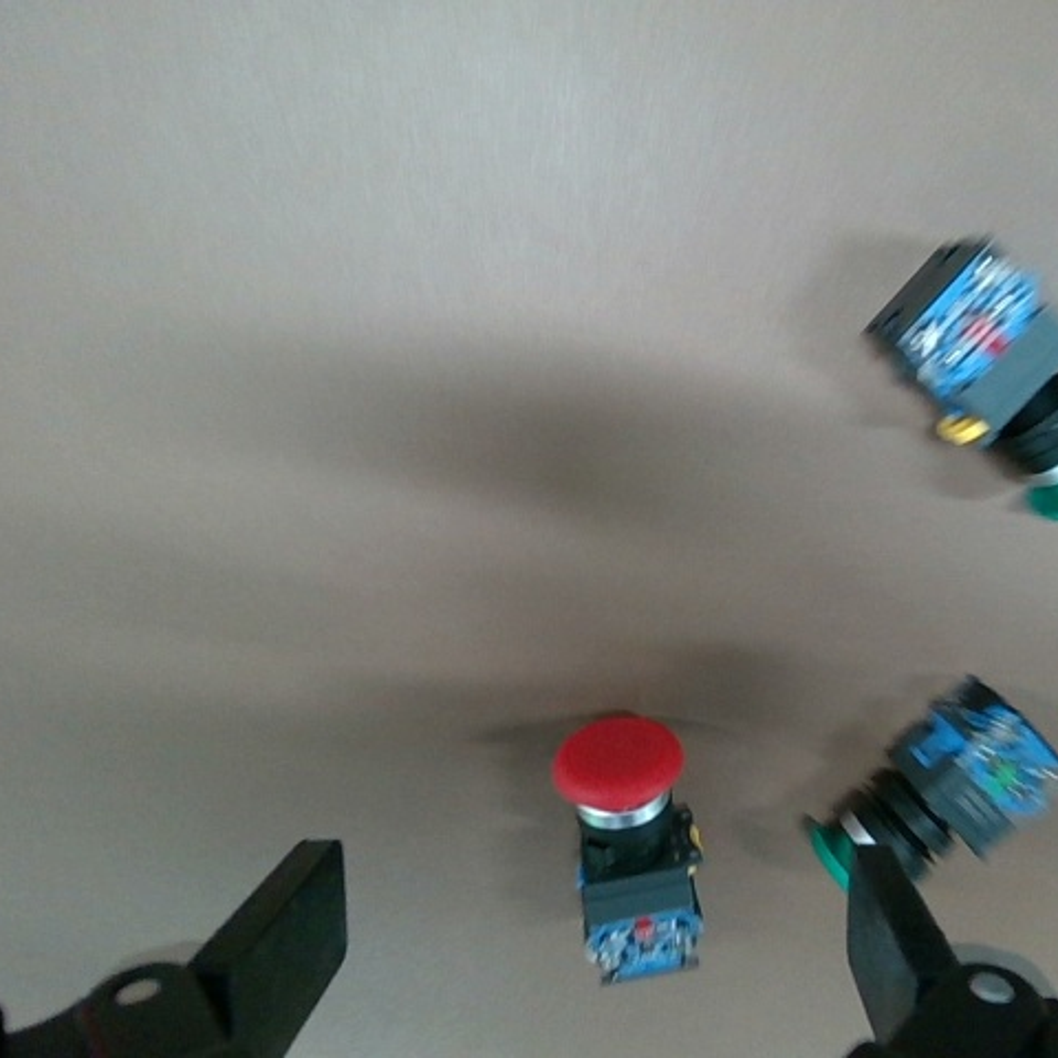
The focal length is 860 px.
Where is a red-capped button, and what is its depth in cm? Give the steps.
Position in the image: (618, 761)
Opposite edges: (554, 763), (682, 763)
Apparent span = 682 - 554 = 128 px
True span ≈ 3.8 cm
Depth = focal length × true span / apparent span = 860 × 3.8 / 128 = 25.5 cm
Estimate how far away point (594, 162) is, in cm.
22.0
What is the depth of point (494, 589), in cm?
25.4
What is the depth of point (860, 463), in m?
0.256
